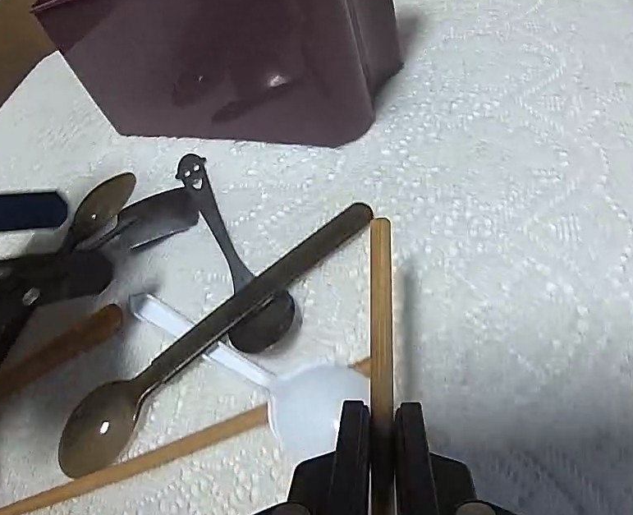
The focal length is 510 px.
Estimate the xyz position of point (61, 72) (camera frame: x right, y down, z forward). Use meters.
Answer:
(-0.247, -0.176, 0.416)

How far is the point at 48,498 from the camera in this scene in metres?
0.172

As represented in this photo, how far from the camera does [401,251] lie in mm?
190

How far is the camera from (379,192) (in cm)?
21.0

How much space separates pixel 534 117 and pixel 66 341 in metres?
0.237

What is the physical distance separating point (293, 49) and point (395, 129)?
6.5 centimetres

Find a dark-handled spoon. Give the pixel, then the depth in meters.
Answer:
[218,335], 0.188 meters

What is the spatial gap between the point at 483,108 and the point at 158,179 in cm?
17.0

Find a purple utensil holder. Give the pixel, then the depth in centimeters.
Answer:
(236, 40), 19.9 centimeters

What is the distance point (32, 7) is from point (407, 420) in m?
0.282

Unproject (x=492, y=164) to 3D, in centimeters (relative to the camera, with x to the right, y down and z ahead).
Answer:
(7.3, -4.0, 20.1)

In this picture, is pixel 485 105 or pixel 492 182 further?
pixel 485 105

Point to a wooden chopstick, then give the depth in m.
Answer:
(382, 303), 0.139 m

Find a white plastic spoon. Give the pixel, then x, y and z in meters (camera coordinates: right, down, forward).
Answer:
(300, 393), at (-0.006, 0.046, 0.169)

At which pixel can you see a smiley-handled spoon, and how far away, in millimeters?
[218, 236], 223 millimeters

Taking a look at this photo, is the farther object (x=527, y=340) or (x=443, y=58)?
(x=443, y=58)

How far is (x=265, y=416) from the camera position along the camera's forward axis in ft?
0.553

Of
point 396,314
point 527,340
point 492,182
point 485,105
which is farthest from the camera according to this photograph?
point 485,105

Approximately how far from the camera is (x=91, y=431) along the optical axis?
17.8cm

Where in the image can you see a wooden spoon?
(30, 367)

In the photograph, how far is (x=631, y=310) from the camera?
0.484 feet

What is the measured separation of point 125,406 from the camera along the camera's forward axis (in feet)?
0.589

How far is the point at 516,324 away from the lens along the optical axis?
0.159m
